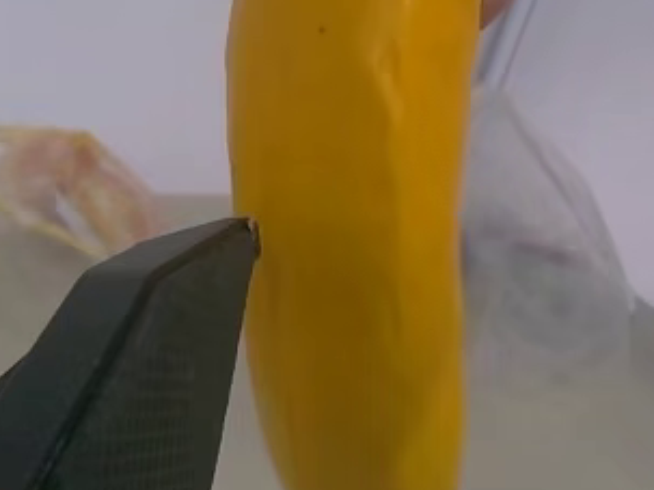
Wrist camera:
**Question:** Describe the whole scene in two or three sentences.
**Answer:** A glossy yellow-orange object, long and slightly curved like a banana, fills the middle of the view, with a dark gripper finger beside it on the left. Behind it, blurry see-through plastic bags rest on a beige surface against a pale background.

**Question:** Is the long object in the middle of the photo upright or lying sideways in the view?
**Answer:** Upright in the view

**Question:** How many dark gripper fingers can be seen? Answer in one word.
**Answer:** One

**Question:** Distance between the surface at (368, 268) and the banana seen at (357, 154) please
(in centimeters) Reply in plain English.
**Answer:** Around 1.4 cm, point to point.

